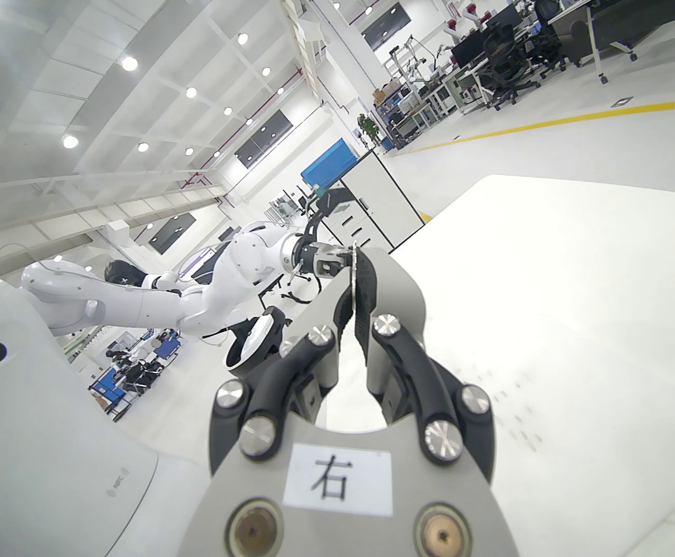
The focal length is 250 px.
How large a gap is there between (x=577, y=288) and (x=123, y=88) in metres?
5.25

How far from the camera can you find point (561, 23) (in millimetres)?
2620

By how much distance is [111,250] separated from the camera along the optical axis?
15.698 feet

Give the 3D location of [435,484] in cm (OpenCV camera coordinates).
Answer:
(1.8, 4.6, 5.0)

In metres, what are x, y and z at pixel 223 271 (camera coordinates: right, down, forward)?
(-0.241, 0.015, 0.483)

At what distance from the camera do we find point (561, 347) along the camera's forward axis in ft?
0.85

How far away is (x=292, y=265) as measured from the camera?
0.42m

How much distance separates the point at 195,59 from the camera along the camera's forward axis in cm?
389.8

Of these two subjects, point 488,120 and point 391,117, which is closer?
point 488,120

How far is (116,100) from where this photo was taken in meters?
3.31

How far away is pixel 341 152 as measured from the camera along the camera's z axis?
1939mm

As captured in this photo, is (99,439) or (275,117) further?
(275,117)

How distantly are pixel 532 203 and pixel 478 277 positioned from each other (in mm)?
187

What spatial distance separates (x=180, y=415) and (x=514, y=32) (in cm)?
692.3

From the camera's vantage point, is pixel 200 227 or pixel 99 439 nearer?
pixel 99 439

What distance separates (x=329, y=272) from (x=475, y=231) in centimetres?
33.1

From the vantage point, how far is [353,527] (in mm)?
44
